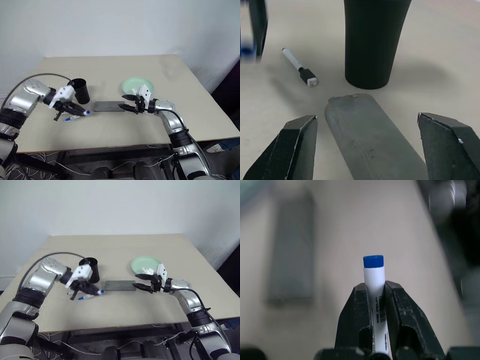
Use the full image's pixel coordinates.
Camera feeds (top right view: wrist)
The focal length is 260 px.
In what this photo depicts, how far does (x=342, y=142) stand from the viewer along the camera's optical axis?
0.223 metres

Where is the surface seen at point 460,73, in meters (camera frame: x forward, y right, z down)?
(0.394, 0.146, -0.024)

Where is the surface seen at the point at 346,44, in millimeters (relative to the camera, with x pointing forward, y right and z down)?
(321, -17, -56)

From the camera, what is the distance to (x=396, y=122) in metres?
0.284

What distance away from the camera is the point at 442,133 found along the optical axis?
8.4 cm

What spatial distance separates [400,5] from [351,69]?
0.313 feet

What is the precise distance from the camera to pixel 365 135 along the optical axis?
8.62 inches

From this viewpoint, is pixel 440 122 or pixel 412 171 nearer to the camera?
pixel 440 122

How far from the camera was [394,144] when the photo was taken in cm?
21.3

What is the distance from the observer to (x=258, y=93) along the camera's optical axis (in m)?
0.304

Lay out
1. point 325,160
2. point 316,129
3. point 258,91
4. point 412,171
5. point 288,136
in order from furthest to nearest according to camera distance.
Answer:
point 258,91, point 325,160, point 412,171, point 316,129, point 288,136

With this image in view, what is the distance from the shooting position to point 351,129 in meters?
0.223

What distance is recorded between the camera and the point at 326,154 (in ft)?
0.774

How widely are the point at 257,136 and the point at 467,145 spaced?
0.217 metres

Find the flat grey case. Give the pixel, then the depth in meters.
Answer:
(378, 159), 0.196 meters

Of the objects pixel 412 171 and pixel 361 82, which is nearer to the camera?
pixel 412 171

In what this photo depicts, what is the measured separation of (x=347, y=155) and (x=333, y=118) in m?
0.040

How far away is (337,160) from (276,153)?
169 millimetres
